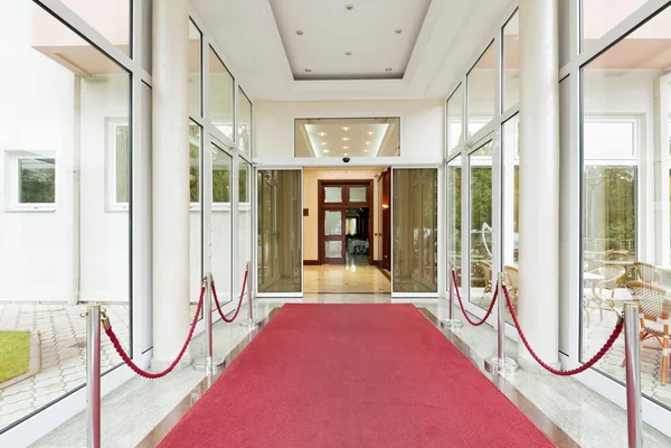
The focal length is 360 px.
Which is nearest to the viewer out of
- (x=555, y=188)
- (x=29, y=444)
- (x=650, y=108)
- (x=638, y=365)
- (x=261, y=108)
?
(x=638, y=365)

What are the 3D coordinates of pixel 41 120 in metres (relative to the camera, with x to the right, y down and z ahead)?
(-2.07, -0.73, 2.56)

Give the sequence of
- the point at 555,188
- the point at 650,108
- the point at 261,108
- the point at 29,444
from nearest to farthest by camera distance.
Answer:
the point at 29,444, the point at 650,108, the point at 555,188, the point at 261,108

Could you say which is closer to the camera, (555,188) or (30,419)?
(30,419)

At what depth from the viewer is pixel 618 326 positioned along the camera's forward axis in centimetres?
192

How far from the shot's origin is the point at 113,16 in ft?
10.2

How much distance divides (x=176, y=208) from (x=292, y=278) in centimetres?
426

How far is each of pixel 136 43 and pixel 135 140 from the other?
89 centimetres

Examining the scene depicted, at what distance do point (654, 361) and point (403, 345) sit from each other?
214 centimetres

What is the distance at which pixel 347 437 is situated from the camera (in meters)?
2.23

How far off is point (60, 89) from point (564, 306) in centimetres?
464

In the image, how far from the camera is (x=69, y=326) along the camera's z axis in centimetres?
308

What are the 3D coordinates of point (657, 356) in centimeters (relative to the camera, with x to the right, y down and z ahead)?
(237, 98, 268)

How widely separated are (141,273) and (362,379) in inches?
87.7

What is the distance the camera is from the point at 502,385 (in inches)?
118

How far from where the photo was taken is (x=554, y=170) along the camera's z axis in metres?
3.29

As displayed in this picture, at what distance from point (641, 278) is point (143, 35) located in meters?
4.67

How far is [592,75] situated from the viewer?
313 cm

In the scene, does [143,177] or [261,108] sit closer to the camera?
[143,177]

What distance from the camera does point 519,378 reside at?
3.22 m

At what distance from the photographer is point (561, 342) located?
133 inches

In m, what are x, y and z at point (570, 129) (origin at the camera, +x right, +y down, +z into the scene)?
(2.10, -0.84, 3.25)

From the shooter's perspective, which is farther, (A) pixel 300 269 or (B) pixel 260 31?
(A) pixel 300 269
